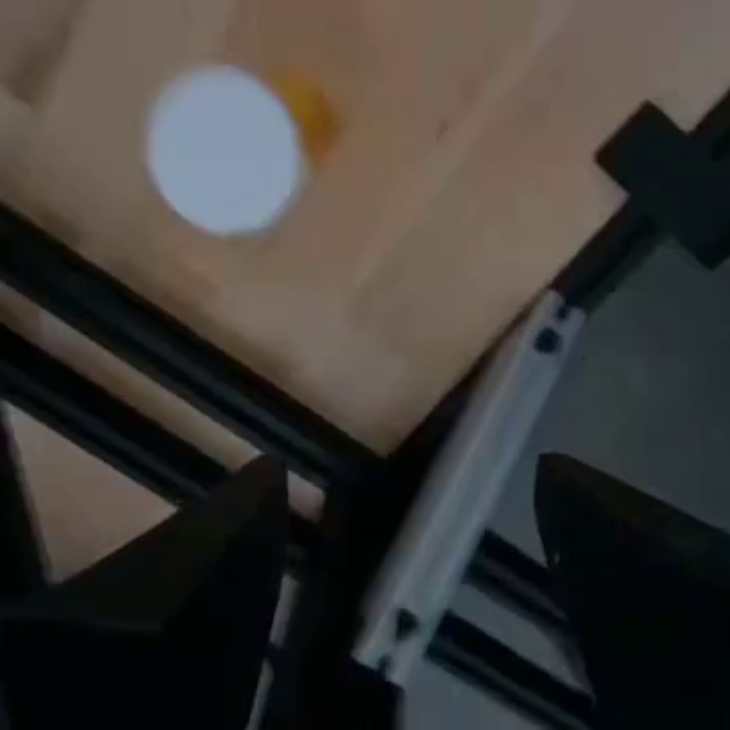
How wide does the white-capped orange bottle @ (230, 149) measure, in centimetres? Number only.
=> 4.7
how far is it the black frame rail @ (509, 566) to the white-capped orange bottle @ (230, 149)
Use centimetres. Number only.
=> 22.0
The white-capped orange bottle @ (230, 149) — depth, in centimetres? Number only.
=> 18.3
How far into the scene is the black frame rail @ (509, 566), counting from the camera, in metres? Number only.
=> 0.302
